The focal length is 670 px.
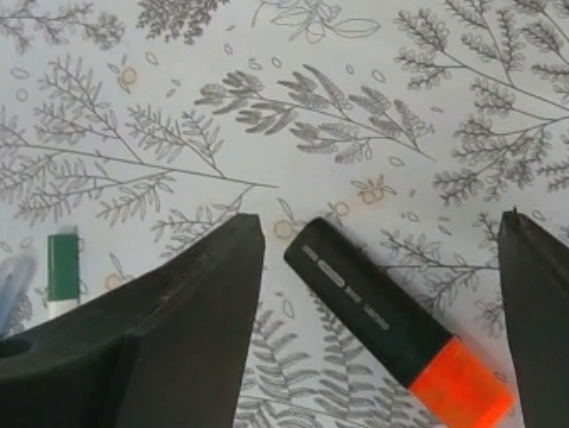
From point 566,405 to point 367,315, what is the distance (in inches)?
6.67

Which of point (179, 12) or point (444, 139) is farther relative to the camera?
point (179, 12)

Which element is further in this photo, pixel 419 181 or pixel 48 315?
pixel 48 315

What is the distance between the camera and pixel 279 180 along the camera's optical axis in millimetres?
292

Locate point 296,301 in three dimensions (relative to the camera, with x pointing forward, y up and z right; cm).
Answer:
(28.9, -3.7, 0.6)

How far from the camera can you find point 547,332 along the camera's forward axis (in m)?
0.102

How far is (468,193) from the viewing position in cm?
25.9

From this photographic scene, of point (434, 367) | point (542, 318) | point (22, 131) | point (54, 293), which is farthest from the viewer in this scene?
point (22, 131)

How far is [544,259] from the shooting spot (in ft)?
0.356

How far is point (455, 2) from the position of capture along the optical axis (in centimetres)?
26.1

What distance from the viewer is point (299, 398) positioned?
0.289 metres

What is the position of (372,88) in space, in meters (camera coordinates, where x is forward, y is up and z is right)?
(0.275, 0.053, 0.037)

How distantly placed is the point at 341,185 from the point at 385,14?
7.5 cm

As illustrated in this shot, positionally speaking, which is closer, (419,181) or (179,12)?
(419,181)

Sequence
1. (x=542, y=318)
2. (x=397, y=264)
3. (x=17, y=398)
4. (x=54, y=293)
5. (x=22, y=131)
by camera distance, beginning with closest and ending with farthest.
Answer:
(x=17, y=398) → (x=542, y=318) → (x=397, y=264) → (x=54, y=293) → (x=22, y=131)

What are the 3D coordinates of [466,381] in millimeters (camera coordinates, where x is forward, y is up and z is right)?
(245, -62, 68)

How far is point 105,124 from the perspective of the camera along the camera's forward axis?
32.8 centimetres

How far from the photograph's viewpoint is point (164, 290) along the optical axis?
103 millimetres

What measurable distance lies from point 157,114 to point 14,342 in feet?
0.788

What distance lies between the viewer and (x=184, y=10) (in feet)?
1.022

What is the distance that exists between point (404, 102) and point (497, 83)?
0.039 metres

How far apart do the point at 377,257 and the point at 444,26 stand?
100 millimetres

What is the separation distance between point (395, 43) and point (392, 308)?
4.28 inches
